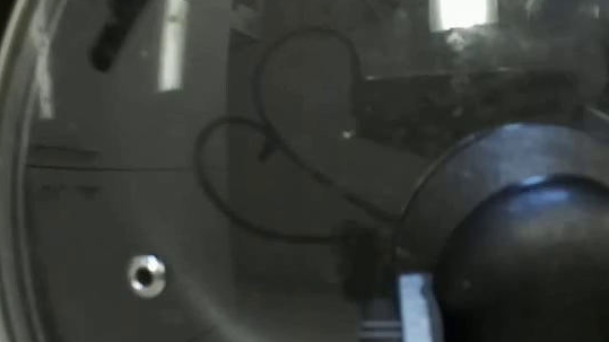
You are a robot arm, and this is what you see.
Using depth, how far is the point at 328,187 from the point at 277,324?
About 1.5 inches.
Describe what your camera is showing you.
The view is a close-up of a clear, glossy round lid with a rounded dark knob on the right and a small metal-rimmed hole at the lower left. Dark looping cables and blurry dark shapes show in or through its surface. Bright patches of light reflect near the top.
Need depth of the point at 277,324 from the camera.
I'd say 8.2 inches.
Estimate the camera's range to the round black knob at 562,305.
5.8 inches or so.
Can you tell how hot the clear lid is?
No, I can't tell the lid's temperature from this photo.
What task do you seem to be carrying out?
I seem to be handling a clear lid by its dark knob, though I can't tell whether it's being lifted or put down.
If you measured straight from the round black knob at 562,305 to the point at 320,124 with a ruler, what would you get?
Roughly 3.0 inches in a straight line.
